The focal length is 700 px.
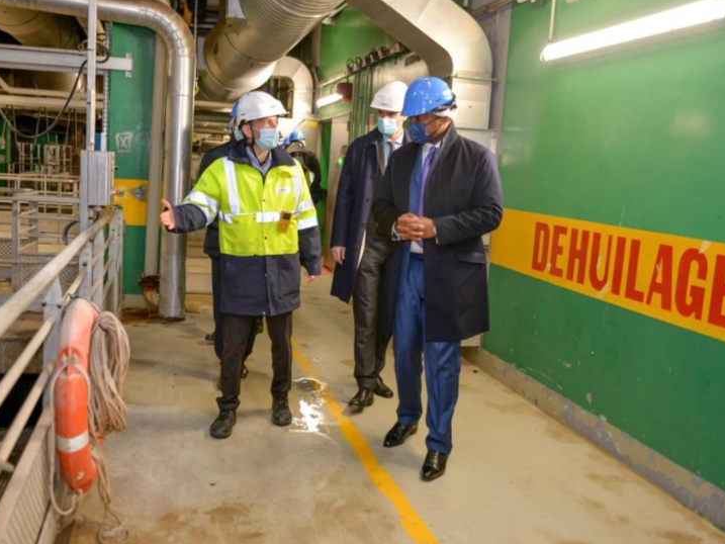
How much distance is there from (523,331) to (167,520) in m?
3.00

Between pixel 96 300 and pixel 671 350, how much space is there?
120 inches

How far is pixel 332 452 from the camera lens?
3787 millimetres

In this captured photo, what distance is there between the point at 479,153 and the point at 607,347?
1.50 meters

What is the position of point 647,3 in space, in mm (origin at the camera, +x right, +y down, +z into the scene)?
(1553, -1465, 3866)

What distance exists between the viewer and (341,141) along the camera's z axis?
9980 millimetres

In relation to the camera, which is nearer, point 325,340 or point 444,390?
point 444,390

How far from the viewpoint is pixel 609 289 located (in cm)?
414

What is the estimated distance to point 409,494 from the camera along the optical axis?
3356mm

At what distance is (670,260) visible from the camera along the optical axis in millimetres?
3646

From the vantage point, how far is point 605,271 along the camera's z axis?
13.7 ft

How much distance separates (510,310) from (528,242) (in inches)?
22.2

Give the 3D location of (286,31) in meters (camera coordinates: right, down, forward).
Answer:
(-0.60, -1.89, 5.46)

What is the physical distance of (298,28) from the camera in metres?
5.34

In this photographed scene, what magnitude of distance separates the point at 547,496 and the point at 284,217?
6.51 ft

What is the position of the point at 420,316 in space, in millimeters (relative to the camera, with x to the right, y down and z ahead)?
(299, 234, 3637)

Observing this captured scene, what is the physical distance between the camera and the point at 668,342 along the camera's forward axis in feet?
12.0

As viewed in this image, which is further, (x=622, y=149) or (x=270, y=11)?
(x=270, y=11)

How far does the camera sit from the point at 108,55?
252 inches

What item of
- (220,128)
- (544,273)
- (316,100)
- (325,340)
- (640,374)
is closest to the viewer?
(640,374)

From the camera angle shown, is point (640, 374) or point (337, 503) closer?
point (337, 503)

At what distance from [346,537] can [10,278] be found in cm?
404

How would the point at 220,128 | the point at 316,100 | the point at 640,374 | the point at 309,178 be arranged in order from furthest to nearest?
the point at 220,128 → the point at 316,100 → the point at 309,178 → the point at 640,374
